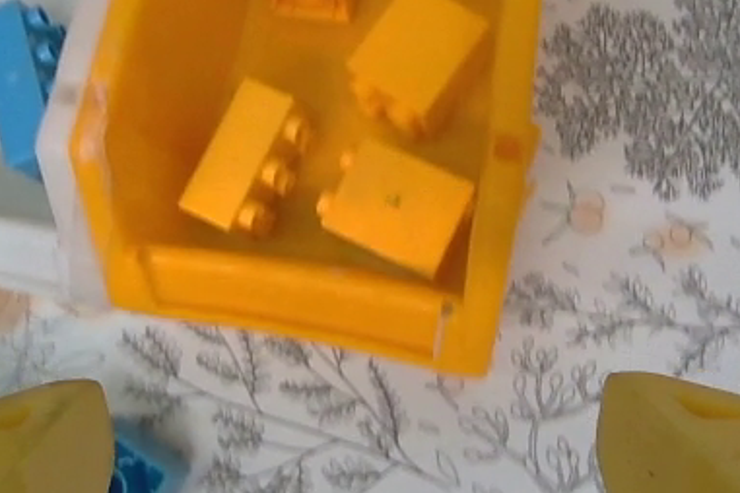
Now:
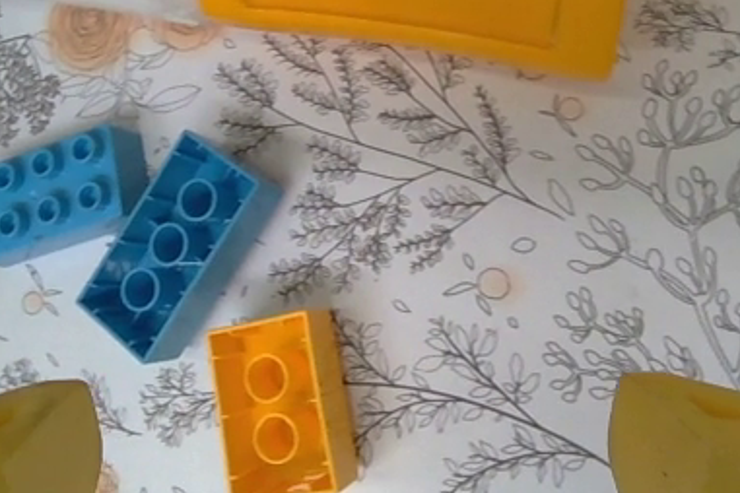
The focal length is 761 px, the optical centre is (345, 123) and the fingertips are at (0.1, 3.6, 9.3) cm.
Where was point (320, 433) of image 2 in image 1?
out of view
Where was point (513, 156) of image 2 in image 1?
[404, 427]
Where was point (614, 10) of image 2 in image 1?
[490, 322]
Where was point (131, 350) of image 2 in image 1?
out of view
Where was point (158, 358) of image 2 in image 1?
out of view
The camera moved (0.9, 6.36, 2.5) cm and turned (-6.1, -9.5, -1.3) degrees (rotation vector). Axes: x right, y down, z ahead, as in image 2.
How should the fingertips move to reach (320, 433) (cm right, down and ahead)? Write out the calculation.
Match in image 1: out of view, so can't triangulate
Depth ≈ 20.4 cm
Right of the camera = (x - centre x) × depth / focal length = (320 - 345) × 20.4 / 761 = -0.7 cm
Down from the camera = (y - centre y) × depth / focal length = (433 - 123) × 20.4 / 761 = 8.3 cm
From the fingertips = (right, down, depth) - fingertips = (-0.7, 8.3, 20.4) - (0.1, 3.6, 9.3) = (-0.8, 4.7, 11.1) cm
Would the fingertips close on that exact spot? no
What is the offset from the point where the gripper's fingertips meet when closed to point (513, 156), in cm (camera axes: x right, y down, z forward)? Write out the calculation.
Match in image 1: (404, 427)
Lens distortion: small
Without the rotation = (404, 427) rotated by (6.1, 9.5, 1.3) degrees = (523, 346)
Parallax in y = 346 - 156 = 190 px
Pixels from centre = 346 - 123 = 223 px
Depth = (focal length × move down - pixels from centre × move ahead) / parallax = (761 × 6.36 - 223 × 2.5) / 190 = (4839.96 - 557.5) / 190 = 4282.46 / 190 = 22.5 cm
Right of the camera = (x - centre x) × depth / focal length = (513 - 345) × 22.5 / 761 = 5.0 cm
Down from the camera = (y - centre y) × depth / focal length = (156 - 123) × 22.5 / 761 = 1.0 cm
From the fingertips = (right, down, depth) - fingertips = (5.0, 1.0, 22.5) - (0.1, 3.6, 9.3) = (4.9, -2.6, 13.2) cm
Would the fingertips close on that exact spot? no
